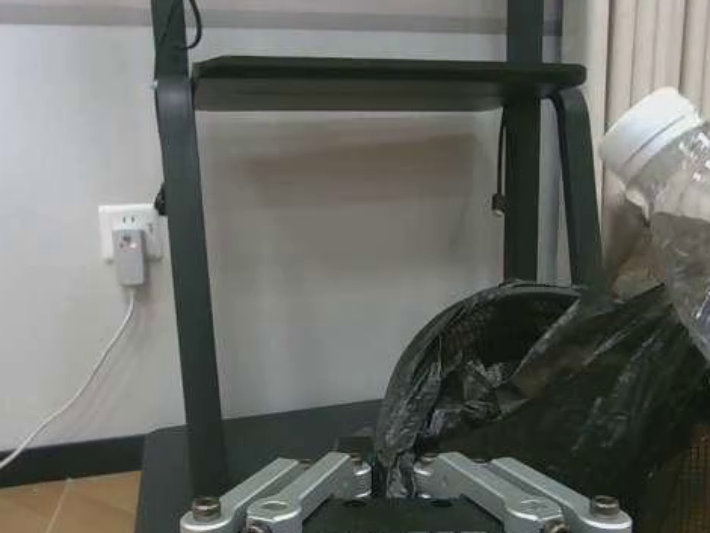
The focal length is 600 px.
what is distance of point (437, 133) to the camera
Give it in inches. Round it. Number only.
40

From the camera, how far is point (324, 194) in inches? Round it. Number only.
39

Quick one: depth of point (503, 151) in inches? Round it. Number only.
38

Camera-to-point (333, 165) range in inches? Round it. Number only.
39

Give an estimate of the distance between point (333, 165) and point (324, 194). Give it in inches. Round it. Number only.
2

